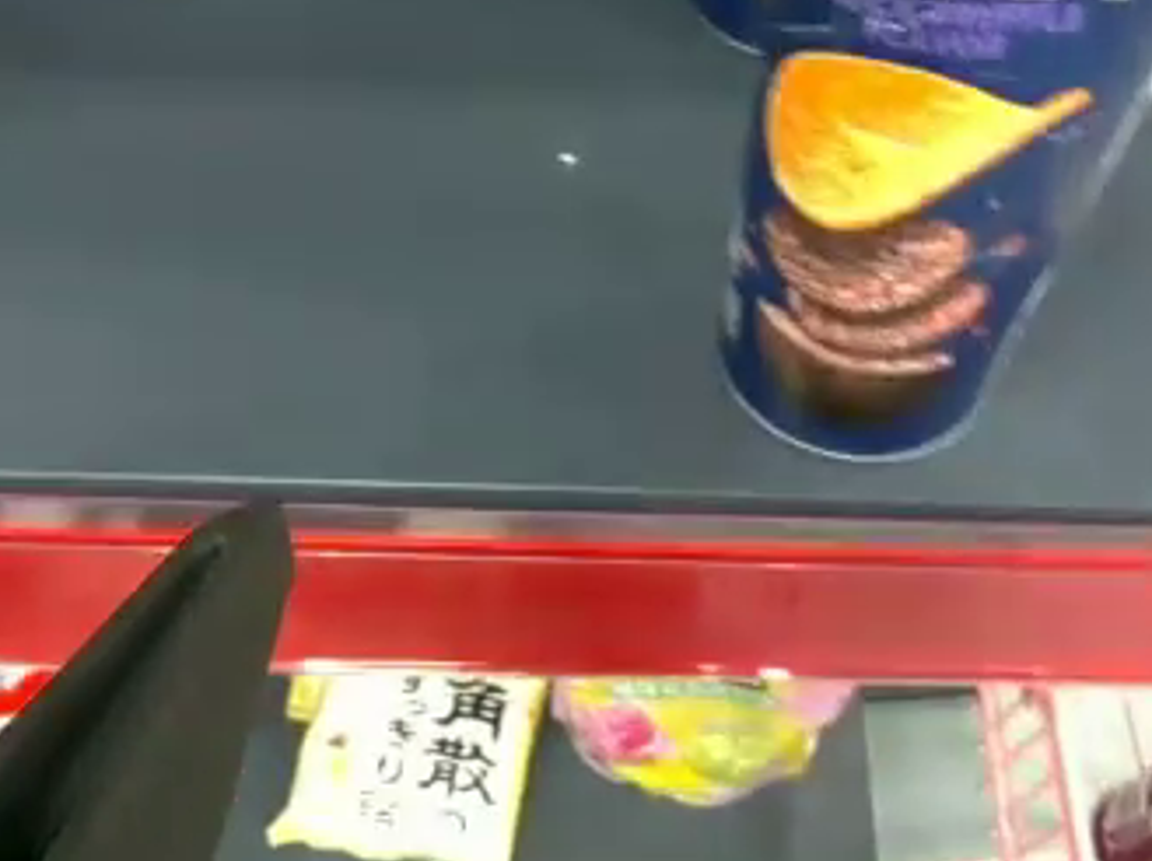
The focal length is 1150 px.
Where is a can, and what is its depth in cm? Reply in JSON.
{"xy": [964, 57], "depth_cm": 17.0}
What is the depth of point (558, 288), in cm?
28.4
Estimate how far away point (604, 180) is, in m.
0.30
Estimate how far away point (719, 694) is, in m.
0.57
